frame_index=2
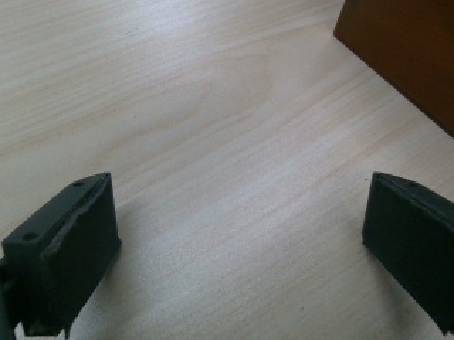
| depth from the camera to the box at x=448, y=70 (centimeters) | 11.3 |
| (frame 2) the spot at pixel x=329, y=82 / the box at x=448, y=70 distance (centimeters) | 4.2 |
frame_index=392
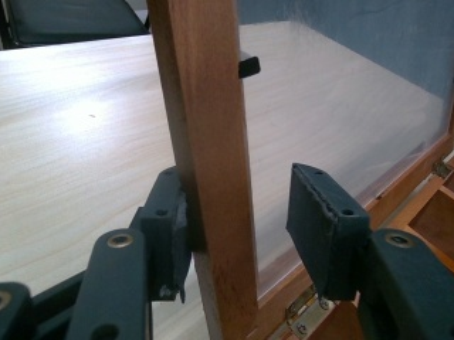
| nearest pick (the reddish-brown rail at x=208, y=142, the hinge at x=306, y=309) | reddish-brown rail |
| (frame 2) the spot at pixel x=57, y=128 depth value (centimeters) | 12.0 |
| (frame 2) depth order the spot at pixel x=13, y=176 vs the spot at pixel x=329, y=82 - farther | spot at pixel x=329, y=82 |
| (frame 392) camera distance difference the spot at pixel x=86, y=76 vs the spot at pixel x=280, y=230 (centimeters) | 18.5 |
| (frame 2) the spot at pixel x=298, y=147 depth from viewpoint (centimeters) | 12.1 |
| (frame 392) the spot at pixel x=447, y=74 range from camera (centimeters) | 22.0 |
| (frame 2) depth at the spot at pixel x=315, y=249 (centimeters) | 10.3 |
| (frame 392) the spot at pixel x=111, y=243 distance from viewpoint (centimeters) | 6.5 |
